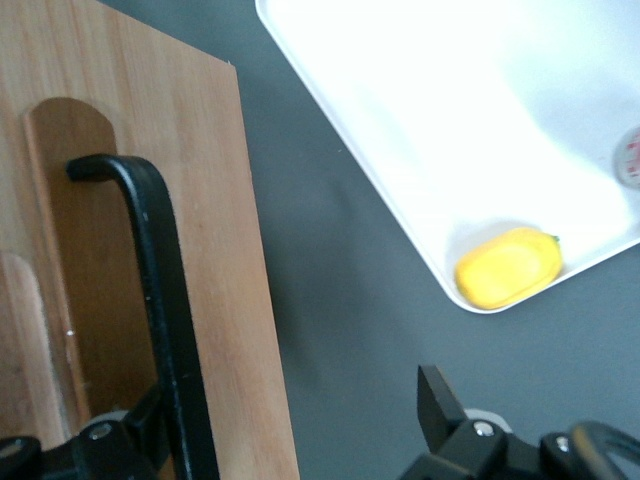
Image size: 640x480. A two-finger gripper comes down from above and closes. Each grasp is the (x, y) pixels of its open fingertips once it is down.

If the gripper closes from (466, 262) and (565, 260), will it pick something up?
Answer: No

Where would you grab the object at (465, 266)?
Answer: [[482, 227], [532, 302]]

